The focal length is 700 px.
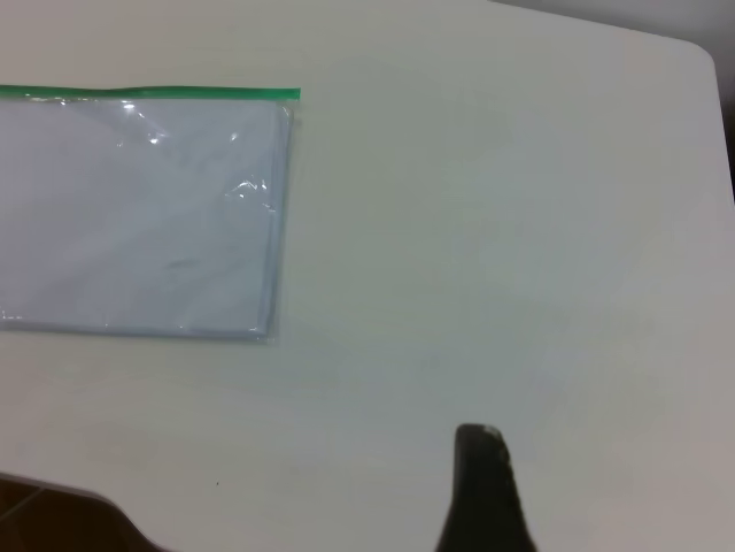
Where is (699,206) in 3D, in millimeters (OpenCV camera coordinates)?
(288, -64, 600)

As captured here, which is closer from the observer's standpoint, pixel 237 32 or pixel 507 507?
pixel 507 507

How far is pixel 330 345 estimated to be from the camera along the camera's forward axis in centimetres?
50.7

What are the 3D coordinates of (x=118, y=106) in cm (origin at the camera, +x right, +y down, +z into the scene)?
(-20.8, -15.1, 60.6)

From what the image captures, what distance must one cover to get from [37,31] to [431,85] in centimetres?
36.4

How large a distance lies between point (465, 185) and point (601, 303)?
0.479 feet

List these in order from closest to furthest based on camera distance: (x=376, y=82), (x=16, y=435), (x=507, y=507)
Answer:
(x=507, y=507)
(x=16, y=435)
(x=376, y=82)

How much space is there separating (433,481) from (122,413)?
0.696 feet

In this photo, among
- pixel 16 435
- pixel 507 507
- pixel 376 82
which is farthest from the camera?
pixel 376 82

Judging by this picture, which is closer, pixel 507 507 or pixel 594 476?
pixel 507 507

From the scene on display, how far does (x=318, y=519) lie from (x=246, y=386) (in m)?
0.103

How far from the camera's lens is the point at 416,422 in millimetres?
481

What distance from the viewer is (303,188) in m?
0.579

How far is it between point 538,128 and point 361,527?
38.3 centimetres

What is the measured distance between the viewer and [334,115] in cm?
62.1

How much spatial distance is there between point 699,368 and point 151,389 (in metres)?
0.396

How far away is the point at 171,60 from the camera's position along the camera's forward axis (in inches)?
25.12

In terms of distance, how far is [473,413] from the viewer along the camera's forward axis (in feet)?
1.599

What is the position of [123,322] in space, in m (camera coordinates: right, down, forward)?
(-0.171, 0.029, 0.505)

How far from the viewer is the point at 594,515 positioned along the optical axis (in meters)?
0.457

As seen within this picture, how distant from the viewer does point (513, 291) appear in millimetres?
541

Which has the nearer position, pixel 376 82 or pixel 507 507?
pixel 507 507

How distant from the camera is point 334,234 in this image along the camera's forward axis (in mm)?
557
